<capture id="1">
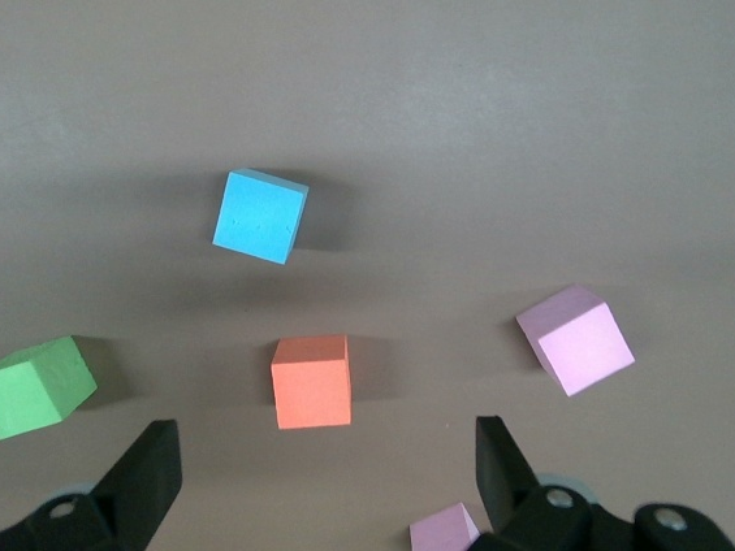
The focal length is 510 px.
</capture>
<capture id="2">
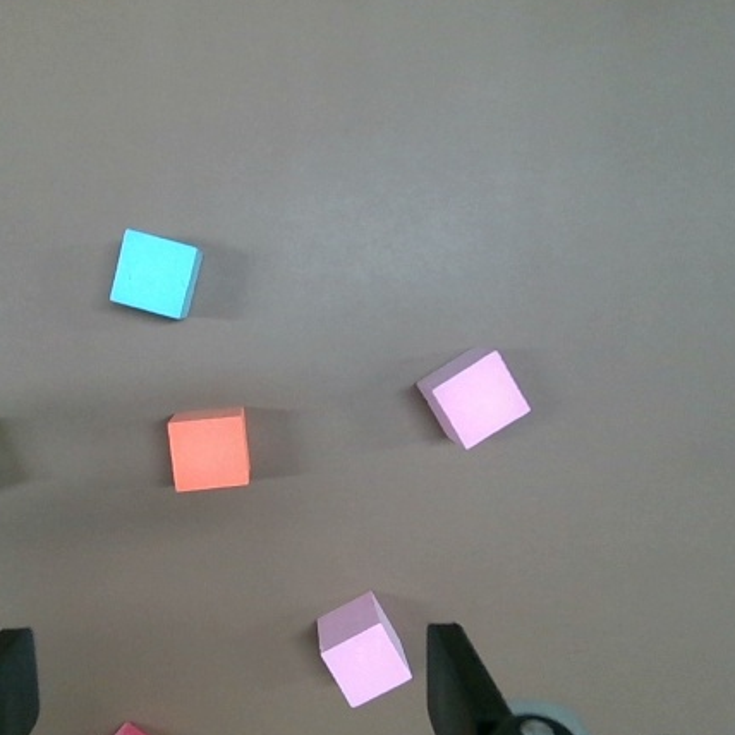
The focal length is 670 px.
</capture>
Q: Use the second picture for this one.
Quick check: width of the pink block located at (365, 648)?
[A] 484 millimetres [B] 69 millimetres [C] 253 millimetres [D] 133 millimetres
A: [B]
